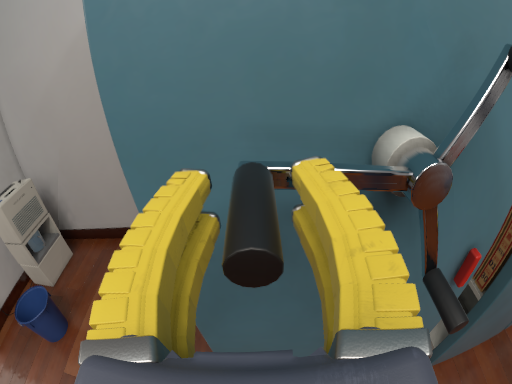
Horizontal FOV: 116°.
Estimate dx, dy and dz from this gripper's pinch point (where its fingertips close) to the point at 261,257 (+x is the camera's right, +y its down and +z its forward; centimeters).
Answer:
(0.4, 2.1, -5.0)

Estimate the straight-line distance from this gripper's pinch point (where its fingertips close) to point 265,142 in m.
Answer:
0.079

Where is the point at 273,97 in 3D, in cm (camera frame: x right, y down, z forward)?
(1.4, -7.5, 18.9)

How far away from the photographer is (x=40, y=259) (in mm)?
1254

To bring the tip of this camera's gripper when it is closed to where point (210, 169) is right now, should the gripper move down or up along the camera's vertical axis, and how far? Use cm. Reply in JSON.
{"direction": "up", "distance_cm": 2.5}

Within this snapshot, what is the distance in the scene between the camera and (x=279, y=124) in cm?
20.2

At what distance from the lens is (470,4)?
12.7 cm

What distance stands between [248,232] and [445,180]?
16.4cm

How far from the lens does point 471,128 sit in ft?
0.464

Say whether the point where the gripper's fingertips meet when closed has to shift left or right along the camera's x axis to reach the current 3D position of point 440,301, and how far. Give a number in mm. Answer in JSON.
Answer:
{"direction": "right", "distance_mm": 195}

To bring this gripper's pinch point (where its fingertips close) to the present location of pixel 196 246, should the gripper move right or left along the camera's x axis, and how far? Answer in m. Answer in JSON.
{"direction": "left", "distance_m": 0.030}

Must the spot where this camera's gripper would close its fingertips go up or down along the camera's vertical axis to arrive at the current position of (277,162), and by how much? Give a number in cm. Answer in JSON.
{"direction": "up", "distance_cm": 2.5}

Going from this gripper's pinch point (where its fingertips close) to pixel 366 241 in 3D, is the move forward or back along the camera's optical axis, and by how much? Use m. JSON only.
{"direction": "back", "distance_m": 0.069}

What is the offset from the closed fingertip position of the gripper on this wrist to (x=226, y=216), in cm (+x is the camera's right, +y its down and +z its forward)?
(-2.8, 2.0, 10.5)

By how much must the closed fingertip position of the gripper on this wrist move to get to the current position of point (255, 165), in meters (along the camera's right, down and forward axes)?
(0.001, -0.021, 0.007)

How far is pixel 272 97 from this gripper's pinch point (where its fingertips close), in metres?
0.091

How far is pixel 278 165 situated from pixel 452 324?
0.233 meters

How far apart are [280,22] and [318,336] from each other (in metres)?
0.479

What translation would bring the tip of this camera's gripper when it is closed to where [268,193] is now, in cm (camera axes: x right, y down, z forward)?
(0.8, -0.4, -1.4)

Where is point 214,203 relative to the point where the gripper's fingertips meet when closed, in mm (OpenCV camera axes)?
(-39, 6, 96)
